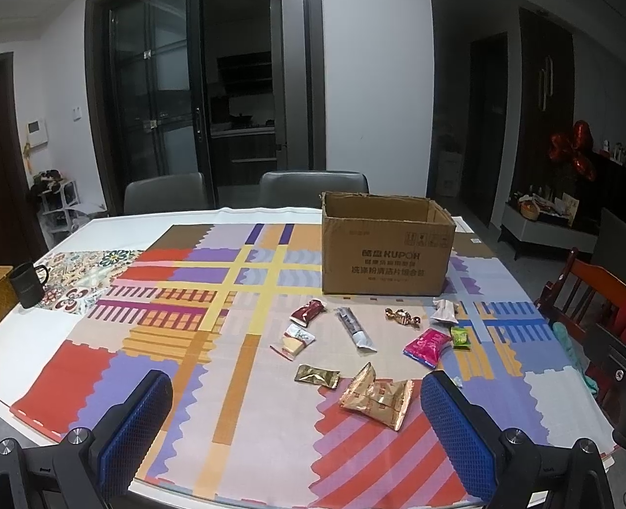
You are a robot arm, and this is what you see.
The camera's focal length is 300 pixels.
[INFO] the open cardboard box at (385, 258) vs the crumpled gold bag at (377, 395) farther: the open cardboard box
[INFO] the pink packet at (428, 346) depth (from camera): 406 mm
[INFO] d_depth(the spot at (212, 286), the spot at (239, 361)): 175 mm
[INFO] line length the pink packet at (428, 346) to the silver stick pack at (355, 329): 117 mm
